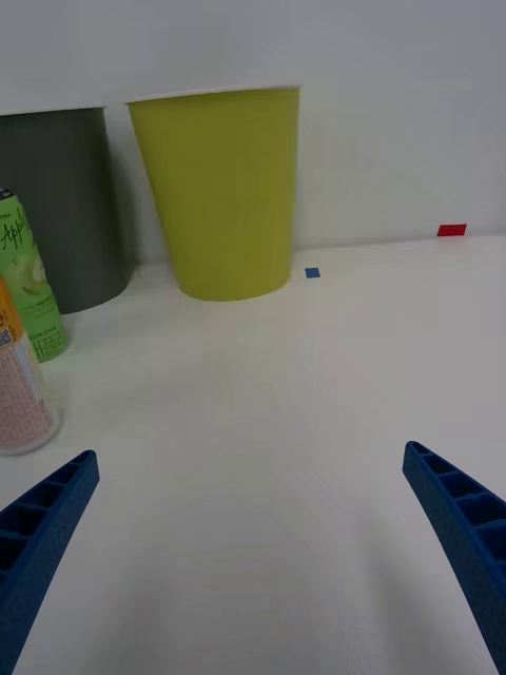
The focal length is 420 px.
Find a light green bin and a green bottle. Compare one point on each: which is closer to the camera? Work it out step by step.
Light green bin: pixel (221, 189), depth ≈ 45.3 cm
Green bottle: pixel (30, 291), depth ≈ 39.7 cm
Compare the depths: 39.7 < 45.3
Answer: green bottle
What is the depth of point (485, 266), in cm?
56.2
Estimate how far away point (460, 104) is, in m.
0.58
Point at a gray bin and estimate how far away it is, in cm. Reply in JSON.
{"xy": [58, 211], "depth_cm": 47.7}
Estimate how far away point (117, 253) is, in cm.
56.6
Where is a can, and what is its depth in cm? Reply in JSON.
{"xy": [20, 394], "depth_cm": 28.8}
